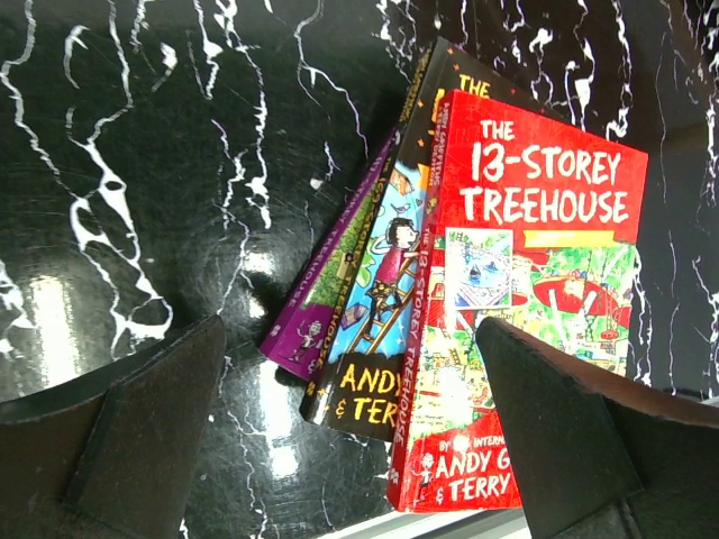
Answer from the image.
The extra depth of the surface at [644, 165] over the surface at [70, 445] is 17.4 cm.
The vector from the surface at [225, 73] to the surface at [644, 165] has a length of 23.2 cm.
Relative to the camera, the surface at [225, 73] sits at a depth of 21.7 cm.
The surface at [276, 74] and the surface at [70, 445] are 20.4 cm apart.
